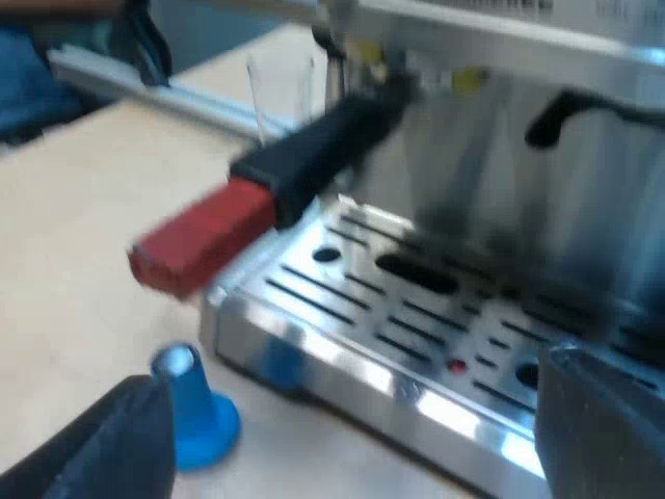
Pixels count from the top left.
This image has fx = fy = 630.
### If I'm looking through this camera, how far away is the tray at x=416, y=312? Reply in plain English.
36.4cm or so.

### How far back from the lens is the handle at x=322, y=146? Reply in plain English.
It's about 23.5cm away.

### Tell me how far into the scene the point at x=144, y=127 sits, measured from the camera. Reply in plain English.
It's about 65.8cm away.

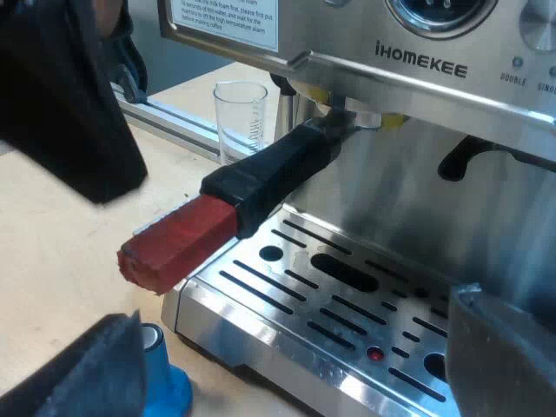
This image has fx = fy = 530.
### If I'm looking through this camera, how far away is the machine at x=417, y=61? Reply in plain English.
21.3cm or so.

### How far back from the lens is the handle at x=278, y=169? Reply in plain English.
It's about 24.3cm away.

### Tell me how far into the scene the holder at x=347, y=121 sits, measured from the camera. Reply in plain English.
It's about 28.1cm away.

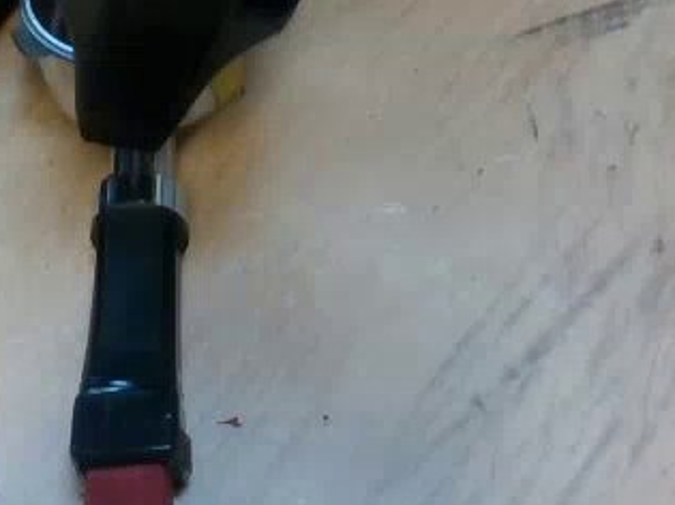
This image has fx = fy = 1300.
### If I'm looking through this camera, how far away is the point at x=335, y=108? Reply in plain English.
38.1cm or so.

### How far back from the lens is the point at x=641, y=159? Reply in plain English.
It's about 37.6cm away.

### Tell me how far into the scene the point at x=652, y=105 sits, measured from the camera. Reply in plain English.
It's about 38.5cm away.

